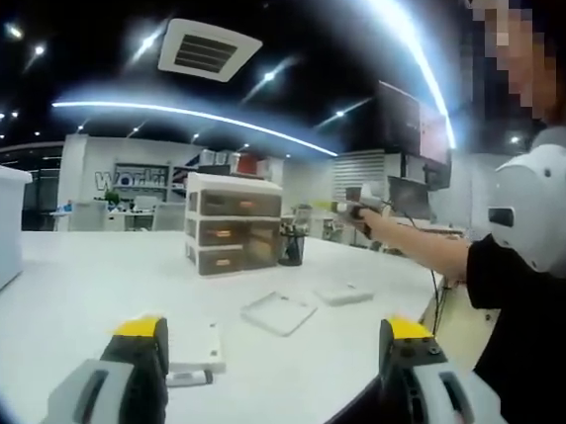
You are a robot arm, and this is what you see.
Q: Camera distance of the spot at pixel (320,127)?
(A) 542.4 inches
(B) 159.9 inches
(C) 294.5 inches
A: (B) 159.9 inches
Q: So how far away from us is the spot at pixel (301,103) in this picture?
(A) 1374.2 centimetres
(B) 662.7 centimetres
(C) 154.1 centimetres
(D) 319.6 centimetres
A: (D) 319.6 centimetres
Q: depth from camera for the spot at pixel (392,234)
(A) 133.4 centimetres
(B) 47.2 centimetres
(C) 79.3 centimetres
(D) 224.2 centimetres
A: (B) 47.2 centimetres
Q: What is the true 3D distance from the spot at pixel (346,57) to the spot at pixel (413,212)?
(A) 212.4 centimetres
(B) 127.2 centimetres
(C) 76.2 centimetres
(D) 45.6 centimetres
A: (A) 212.4 centimetres
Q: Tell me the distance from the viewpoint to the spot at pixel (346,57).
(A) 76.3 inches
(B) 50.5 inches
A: (A) 76.3 inches
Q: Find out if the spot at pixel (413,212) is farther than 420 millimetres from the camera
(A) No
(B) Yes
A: (B) Yes
